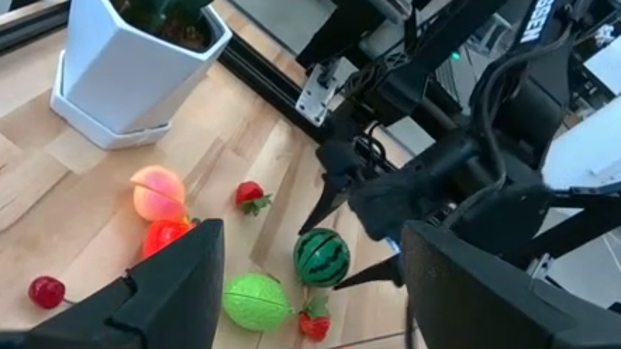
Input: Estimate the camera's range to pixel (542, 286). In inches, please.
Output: 3.0
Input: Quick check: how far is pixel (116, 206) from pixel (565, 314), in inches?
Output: 15.8
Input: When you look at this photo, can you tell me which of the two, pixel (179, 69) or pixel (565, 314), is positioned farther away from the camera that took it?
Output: pixel (179, 69)
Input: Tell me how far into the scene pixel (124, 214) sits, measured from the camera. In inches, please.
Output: 16.0
